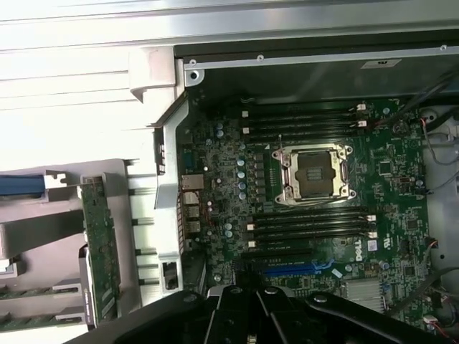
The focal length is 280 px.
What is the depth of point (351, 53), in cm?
22.8
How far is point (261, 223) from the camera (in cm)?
35.0
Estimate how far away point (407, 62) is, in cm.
24.9
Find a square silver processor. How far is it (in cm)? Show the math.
Location: (314, 168)
Edge pixels: (282, 177), (346, 172)
Span in the image = sqrt((346 - 282)**2 + (177 - 172)**2) = 64 px
Actual span ~ 8.1 cm
Depth = focal length * actual span / span in the image = 280 * 8.1 / 64 = 35.4 cm
